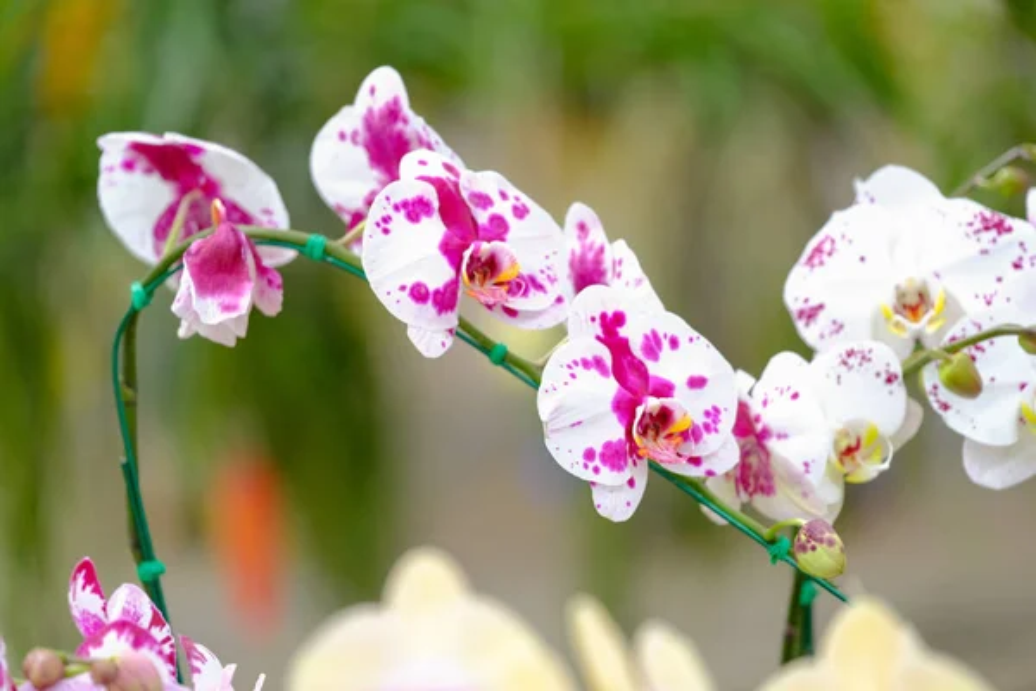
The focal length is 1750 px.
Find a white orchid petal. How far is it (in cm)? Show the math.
Location: (411, 256)
Edges: (394, 183), (429, 330)
Size in pixels = sqrt((429 - 394)^2 + (330 - 183)^2) = 151 px
Real size: about 6.2 cm
Depth = focal length * real size / size in pixels = 1750 * 6.2 / 151 = 71.9 cm
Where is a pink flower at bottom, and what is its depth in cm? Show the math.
Location: (118, 612)
Edges: (69, 584), (175, 652)
Size in pixels = sqrt((175 - 69)^2 + (652 - 584)^2) = 126 px
Real size: about 5.0 cm
Depth = focal length * real size / size in pixels = 1750 * 5.0 / 126 = 69.4 cm
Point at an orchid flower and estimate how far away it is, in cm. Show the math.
Location: (634, 399)
Edges: (589, 287), (675, 472)
Size in pixels = sqrt((675 - 589)^2 + (472 - 287)^2) = 204 px
Real size: about 8.4 cm
Depth = focal length * real size / size in pixels = 1750 * 8.4 / 204 = 72.1 cm
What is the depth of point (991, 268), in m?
0.808
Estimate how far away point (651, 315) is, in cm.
71.0
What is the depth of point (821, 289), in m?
0.828
